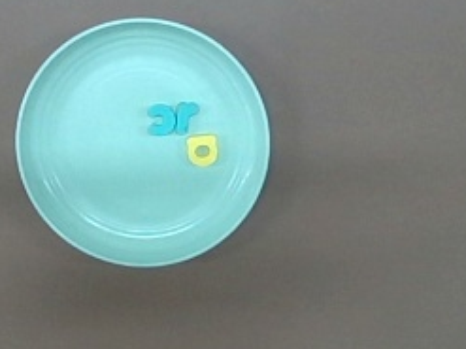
Edge to edge, the plate at 144,136 spans 19.9 centimeters.
The depth at the plate at 144,136 is 59.1 centimeters.
